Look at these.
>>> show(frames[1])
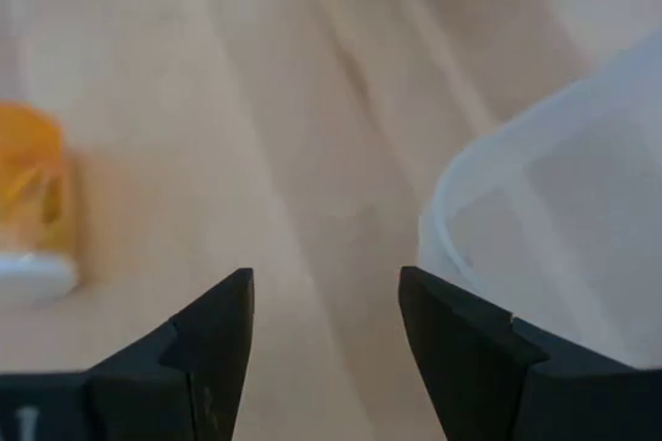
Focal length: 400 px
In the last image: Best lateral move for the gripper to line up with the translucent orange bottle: left.
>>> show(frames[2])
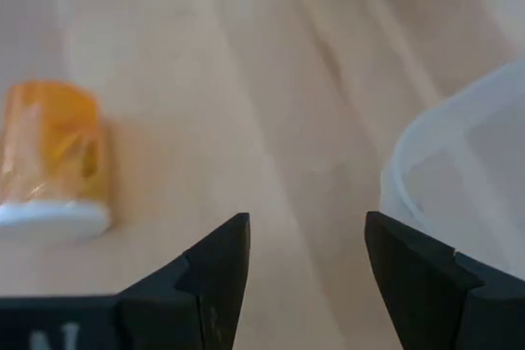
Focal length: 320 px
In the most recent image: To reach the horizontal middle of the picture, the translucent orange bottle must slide right.
